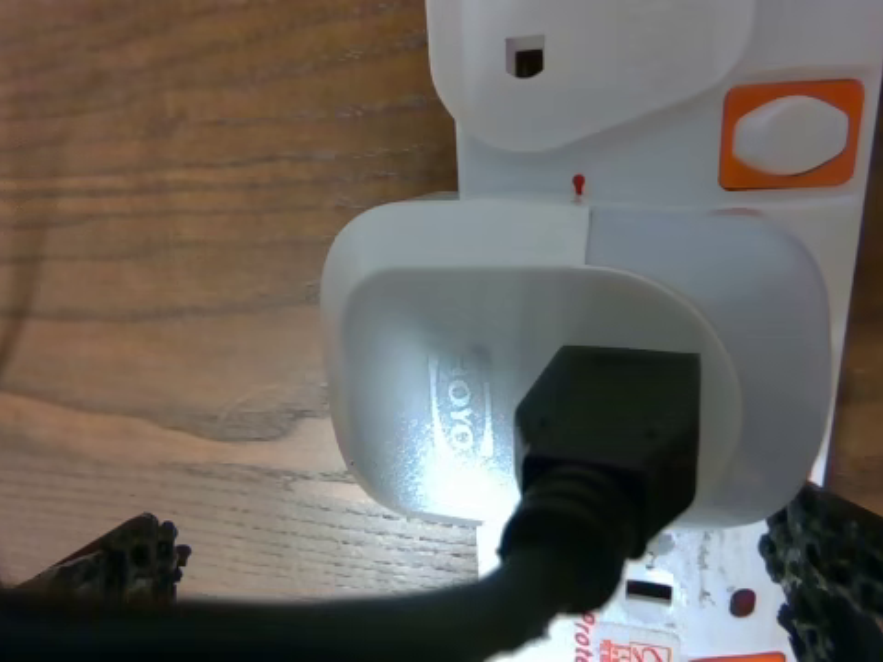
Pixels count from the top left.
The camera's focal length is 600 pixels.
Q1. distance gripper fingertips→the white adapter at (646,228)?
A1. 5.7 cm

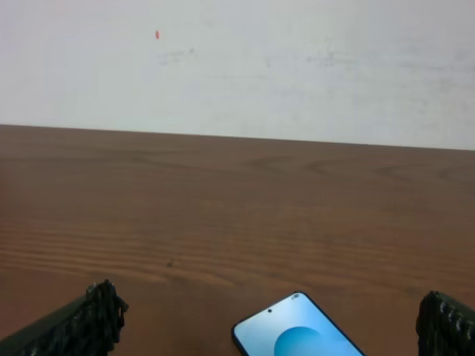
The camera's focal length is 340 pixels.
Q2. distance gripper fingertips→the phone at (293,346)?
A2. 18.5 cm

